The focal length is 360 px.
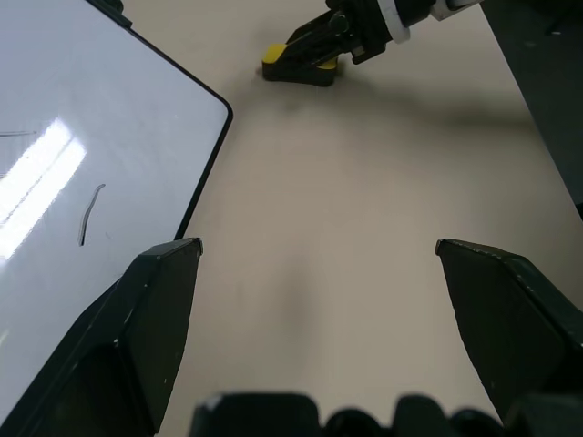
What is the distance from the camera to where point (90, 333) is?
5.9cm

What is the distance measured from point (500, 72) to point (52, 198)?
1.290ft

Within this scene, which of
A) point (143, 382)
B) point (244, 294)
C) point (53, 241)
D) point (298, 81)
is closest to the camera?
point (143, 382)

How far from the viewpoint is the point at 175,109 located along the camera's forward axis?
243 millimetres

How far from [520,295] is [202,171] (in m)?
0.20

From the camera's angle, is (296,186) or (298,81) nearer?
(296,186)

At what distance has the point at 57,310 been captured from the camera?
154 mm

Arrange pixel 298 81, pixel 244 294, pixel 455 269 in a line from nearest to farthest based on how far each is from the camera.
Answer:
pixel 455 269, pixel 244 294, pixel 298 81

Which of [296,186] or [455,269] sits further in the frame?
[296,186]

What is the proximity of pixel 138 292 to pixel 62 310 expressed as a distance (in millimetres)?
118

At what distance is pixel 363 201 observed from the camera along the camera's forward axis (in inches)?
9.88

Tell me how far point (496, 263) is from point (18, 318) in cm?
17.3

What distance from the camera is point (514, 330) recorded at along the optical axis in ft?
0.23

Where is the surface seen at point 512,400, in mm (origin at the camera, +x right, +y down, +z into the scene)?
(44, 36, 70)

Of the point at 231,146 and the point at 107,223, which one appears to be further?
the point at 231,146

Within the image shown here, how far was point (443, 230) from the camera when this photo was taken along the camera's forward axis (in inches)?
9.55

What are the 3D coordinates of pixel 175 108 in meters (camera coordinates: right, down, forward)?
(-0.078, -0.076, 0.243)

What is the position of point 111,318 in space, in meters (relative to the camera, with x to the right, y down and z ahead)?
(-0.031, 0.017, 0.062)

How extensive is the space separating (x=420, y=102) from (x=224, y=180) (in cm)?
19.1

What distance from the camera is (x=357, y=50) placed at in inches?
11.48

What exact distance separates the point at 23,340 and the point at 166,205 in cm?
9.4

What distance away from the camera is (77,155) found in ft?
0.62

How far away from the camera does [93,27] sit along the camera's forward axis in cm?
23.0
